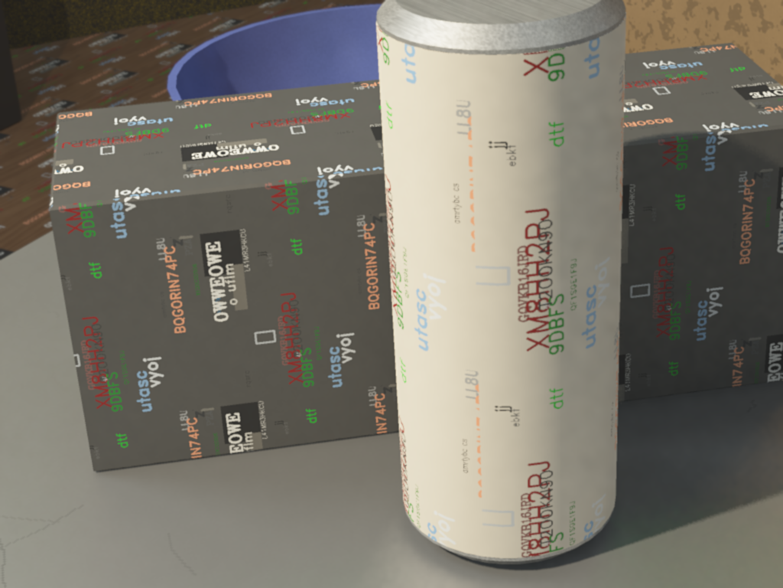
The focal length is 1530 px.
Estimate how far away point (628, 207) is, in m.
0.40
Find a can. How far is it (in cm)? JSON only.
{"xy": [505, 266], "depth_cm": 32.6}
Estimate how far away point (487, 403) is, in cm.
34.2
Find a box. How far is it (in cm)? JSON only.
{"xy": [290, 259], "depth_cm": 39.1}
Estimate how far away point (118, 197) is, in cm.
37.7
